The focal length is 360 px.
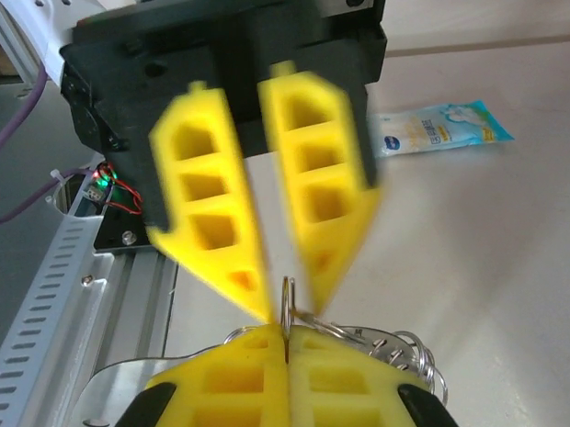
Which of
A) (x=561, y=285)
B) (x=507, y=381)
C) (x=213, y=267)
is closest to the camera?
(x=213, y=267)

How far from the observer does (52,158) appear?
449mm

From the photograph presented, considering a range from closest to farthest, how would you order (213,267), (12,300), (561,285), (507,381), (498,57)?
(213,267), (507,381), (561,285), (12,300), (498,57)

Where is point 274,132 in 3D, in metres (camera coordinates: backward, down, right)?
(-0.094, -0.021, -0.003)

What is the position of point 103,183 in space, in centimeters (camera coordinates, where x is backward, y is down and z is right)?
(-37.1, -3.1, -18.8)

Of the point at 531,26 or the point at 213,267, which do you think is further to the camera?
the point at 531,26

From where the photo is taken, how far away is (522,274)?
0.970 ft

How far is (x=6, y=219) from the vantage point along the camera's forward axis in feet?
1.171

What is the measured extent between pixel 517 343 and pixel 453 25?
0.559m

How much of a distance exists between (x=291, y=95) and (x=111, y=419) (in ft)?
0.820

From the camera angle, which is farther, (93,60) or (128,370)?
(128,370)

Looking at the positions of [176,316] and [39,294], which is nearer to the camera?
[176,316]

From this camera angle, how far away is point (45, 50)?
0.921 ft

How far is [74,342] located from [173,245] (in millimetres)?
249

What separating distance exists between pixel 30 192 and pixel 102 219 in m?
0.112

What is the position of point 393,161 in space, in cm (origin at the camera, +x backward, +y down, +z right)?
(-40.6, -5.9, 12.2)

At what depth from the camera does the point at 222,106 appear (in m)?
0.095

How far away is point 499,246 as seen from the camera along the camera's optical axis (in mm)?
316

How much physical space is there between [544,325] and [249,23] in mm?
293

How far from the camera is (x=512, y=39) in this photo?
63.3cm

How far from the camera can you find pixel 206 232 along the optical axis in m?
0.098

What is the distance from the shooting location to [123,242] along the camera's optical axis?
0.335m

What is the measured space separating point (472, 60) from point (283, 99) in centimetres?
59.5
